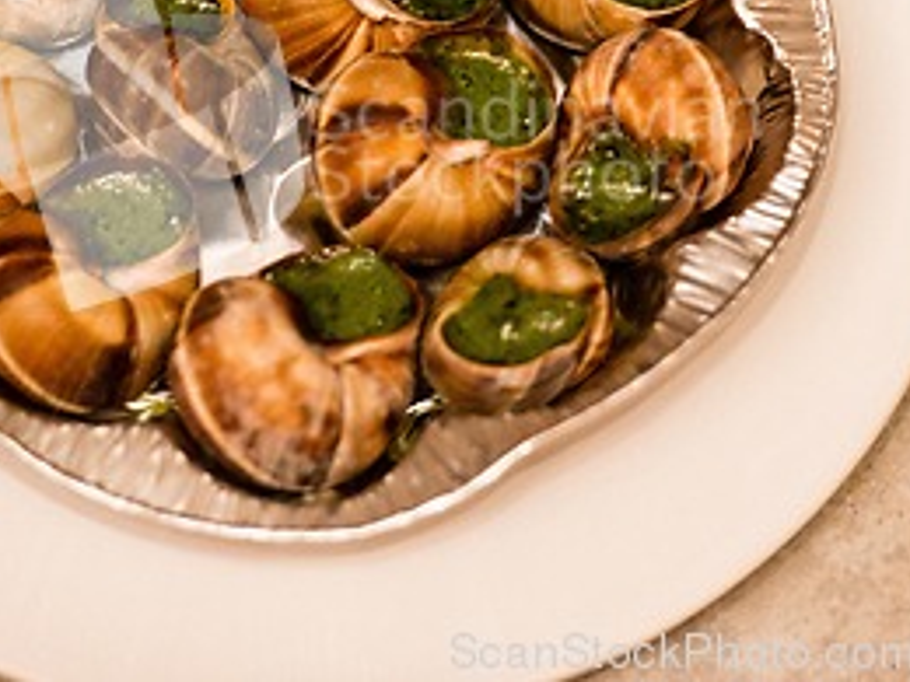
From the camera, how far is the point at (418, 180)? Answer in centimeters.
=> It's roughly 38.4cm from the lens.
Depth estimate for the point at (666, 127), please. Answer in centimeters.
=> The camera is 38.9cm from the point at (666, 127).
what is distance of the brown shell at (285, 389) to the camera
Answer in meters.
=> Close to 0.373m.
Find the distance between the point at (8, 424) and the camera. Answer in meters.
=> I'd say 0.384m.
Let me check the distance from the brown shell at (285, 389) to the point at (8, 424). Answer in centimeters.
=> My estimate is 4.4cm.
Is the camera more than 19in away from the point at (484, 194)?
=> No.
